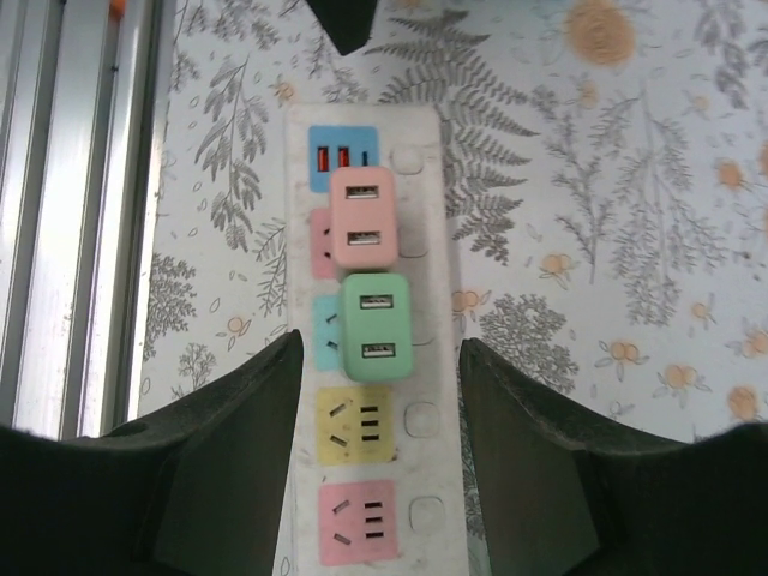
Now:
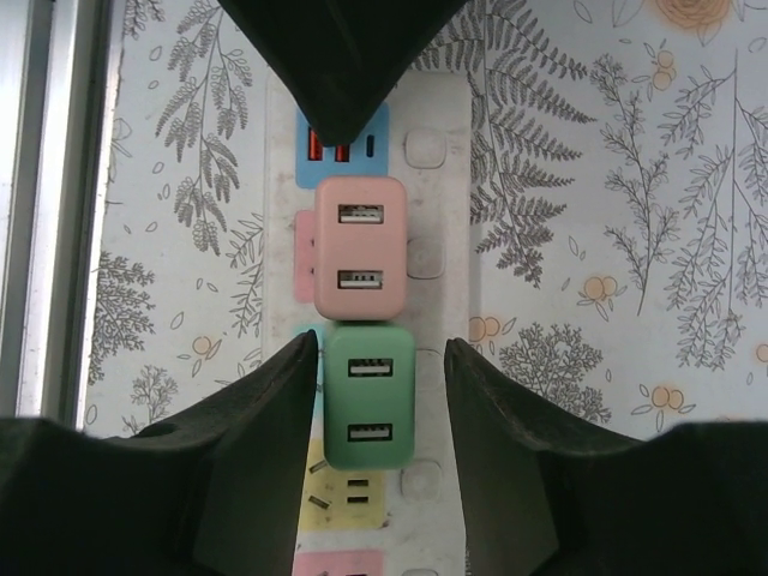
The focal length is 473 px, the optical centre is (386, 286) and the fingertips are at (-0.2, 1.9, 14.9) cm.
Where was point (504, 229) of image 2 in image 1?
[474, 221]
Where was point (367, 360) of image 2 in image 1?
[373, 297]
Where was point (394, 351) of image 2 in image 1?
[393, 288]
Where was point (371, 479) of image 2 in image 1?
[380, 419]
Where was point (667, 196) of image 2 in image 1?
[603, 188]
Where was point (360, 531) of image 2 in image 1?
[374, 464]
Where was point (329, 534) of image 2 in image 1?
[348, 468]
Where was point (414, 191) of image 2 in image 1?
[401, 191]
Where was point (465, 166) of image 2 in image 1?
[438, 171]
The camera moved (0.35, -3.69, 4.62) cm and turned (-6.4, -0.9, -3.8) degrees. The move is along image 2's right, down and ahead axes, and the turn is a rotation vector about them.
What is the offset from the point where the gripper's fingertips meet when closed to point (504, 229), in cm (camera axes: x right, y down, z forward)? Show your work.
Match in image 1: (474, 221)
Lens distortion: small
Corrected for the turn = (474, 221) rotated by (6.4, 0.9, 3.8) degrees = (490, 172)
Disparity in y = 172 - 229 = -57 px
Pixels from centre = 172 - 286 = -114 px
Depth = (focal length × move down - pixels from centre × move ahead) / disparity = (473 × (-3.69) - (-114) × 4.62) / (-57) = (-1745.37 - (-526.68)) / (-57) = -1218.69 / (-57) = 21.4 cm
Right of the camera = (x - centre x) × depth / focal length = (504 - 386) × 21.4 / 473 = 5.3 cm
Down from the camera = (y - centre y) × depth / focal length = (229 - 286) × 21.4 / 473 = -2.6 cm
Offset = (right, down, depth) - fingertips = (5.3, -2.6, 21.4) - (-0.2, 1.9, 14.9) = (5.5, -4.5, 6.5) cm
Is that point where the fingertips would close? no
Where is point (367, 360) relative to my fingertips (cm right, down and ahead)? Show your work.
Match in image 1: (373, 297)
Lens distortion: small
Corrected for the turn = (373, 297) rotated by (6.4, 0.9, 3.8) degrees = (381, 243)
Disparity in y = 243 - 360 = -117 px
Pixels from centre = 243 - 286 = -43 px
Depth = (focal length × move down - pixels from centre × move ahead) / disparity = (473 × (-3.69) - (-43) × 4.62) / (-117) = (-1745.37 - (-198.66)) / (-117) = -1546.71 / (-117) = 13.2 cm
Right of the camera = (x - centre x) × depth / focal length = (367 - 386) × 13.2 / 473 = -0.5 cm
Down from the camera = (y - centre y) × depth / focal length = (360 - 286) × 13.2 / 473 = 2.1 cm
Offset = (right, down, depth) - fingertips = (-0.5, 2.1, 13.2) - (-0.2, 1.9, 14.9) = (-0.3, 0.2, -1.7) cm
Is that point where the fingertips would close? maybe
